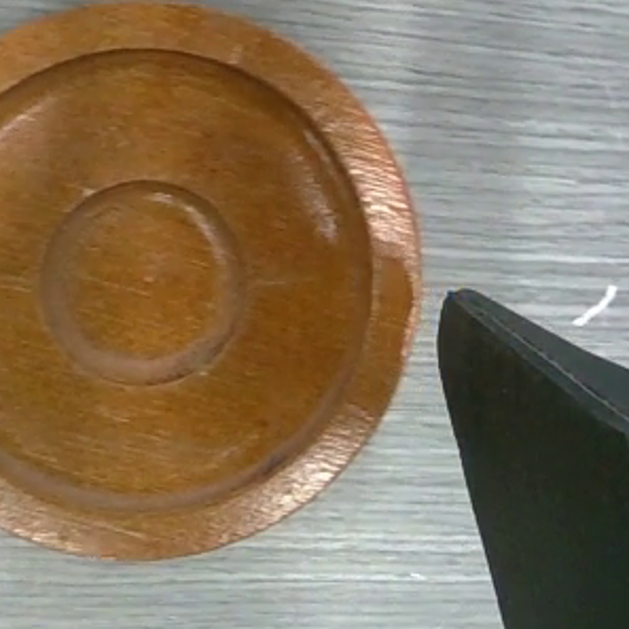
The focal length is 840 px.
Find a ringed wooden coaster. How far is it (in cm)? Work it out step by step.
Pixel: (164, 208)
Endpoints: (34, 21), (258, 529)
Size in pixels = sqrt((258 - 34)**2 + (529 - 21)**2) = 555 px
Real size ~ 10.9 cm
Depth = focal length * real size / size in pixels = 840 * 10.9 / 555 = 16.5 cm
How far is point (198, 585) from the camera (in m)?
0.178
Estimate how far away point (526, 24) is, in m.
0.176
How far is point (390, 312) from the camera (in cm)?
16.7
